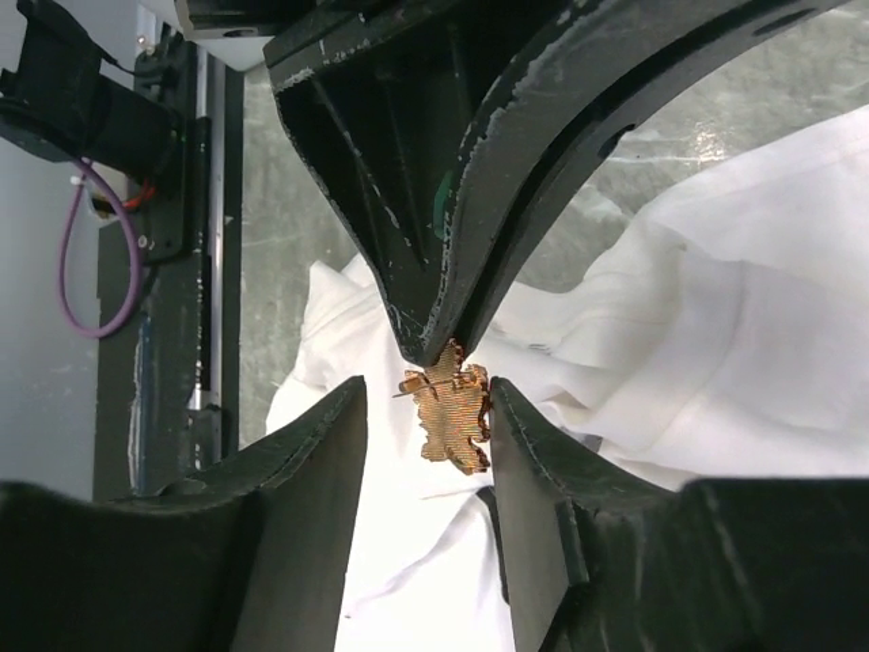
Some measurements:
<question>Estimate how far the white garment seen at 708,347 sits to the left or right of the gripper tips.</question>
<answer>I'd say 102 millimeters to the right.</answer>
